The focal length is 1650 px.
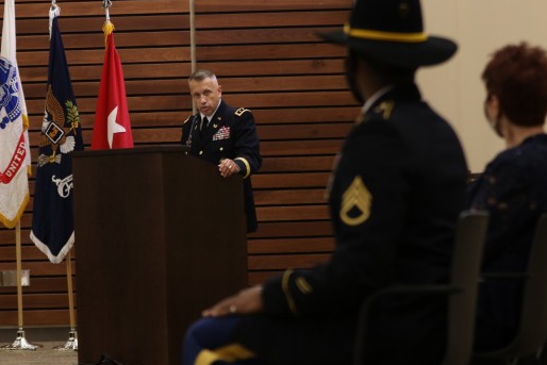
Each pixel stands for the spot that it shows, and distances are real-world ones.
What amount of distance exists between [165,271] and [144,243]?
0.60 ft

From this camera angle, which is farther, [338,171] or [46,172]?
[46,172]

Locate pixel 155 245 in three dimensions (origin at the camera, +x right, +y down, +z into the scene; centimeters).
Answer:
(-57, 30, 800)

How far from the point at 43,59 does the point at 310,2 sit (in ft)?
6.31

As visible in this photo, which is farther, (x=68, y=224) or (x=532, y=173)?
(x=68, y=224)

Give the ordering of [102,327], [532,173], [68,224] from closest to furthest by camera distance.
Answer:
[532,173] < [102,327] < [68,224]

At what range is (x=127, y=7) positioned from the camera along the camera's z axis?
11581 millimetres

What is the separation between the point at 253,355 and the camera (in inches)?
130

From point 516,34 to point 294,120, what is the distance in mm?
3579

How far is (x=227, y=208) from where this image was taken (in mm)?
8234

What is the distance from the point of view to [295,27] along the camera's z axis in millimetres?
11714

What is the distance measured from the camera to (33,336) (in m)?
11.5

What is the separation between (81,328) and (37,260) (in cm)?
333

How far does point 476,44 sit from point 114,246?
2378 mm

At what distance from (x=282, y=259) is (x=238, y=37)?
1.59 m

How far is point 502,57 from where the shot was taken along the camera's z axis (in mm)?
4092

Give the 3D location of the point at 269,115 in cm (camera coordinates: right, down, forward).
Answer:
(-3, -47, 1166)

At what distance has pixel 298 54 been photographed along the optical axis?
1170cm

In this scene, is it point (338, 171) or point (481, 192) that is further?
point (481, 192)

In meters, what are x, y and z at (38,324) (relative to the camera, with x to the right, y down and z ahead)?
(-1.62, 0.98, 11.43)

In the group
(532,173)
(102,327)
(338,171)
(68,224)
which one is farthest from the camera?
(68,224)

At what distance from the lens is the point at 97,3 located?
11.5m

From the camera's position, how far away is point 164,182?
7.95 metres
